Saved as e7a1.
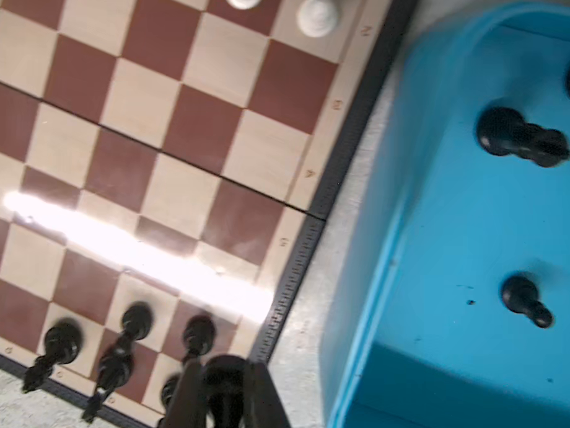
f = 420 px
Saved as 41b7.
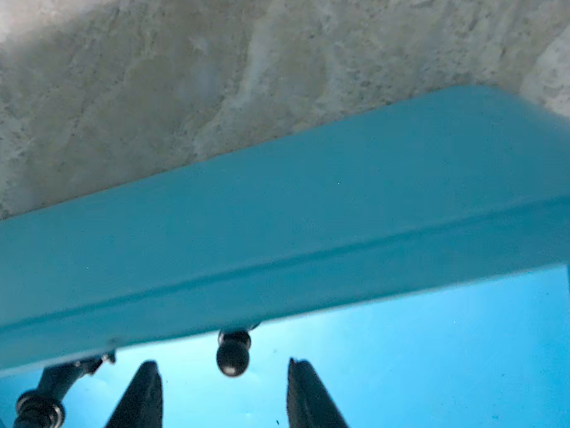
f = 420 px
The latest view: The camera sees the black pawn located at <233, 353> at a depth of 10.6 cm.
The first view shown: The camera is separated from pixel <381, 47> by 17.6 cm.
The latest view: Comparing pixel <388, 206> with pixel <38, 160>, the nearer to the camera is pixel <388, 206>.
